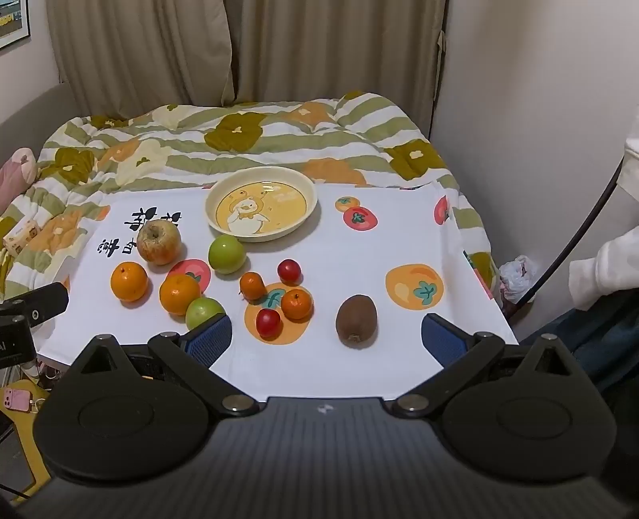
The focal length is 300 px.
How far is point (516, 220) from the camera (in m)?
0.851
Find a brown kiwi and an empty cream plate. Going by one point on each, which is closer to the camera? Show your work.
Brown kiwi: at (356, 321), depth ≈ 33.6 cm
Empty cream plate: at (262, 172), depth ≈ 56.3 cm
Depths: 33.6 < 56.3
Answer: brown kiwi
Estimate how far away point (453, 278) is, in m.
0.389
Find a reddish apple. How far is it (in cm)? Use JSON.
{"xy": [159, 242], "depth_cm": 39.0}
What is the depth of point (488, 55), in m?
0.832
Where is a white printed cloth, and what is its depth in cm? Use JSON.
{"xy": [360, 264], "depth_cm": 44.3}
